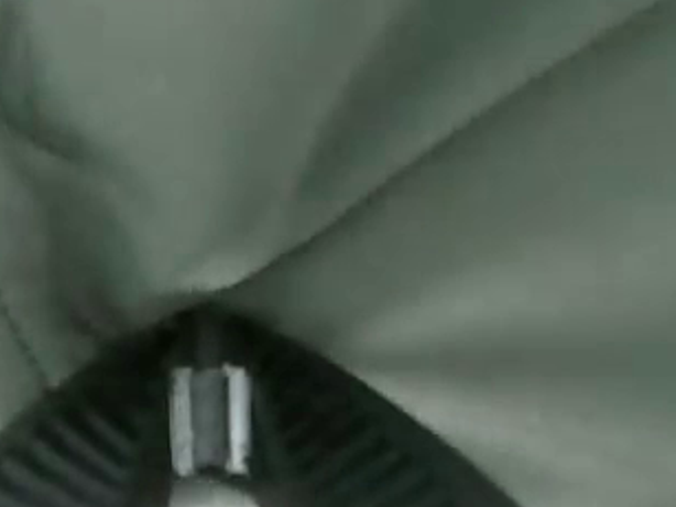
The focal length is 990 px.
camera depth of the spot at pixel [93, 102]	11 centimeters.
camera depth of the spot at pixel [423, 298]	12 centimeters.
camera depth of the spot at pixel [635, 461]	13 centimeters.
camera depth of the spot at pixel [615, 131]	12 centimeters.
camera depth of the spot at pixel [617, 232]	12 centimeters.
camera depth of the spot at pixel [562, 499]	13 centimeters.
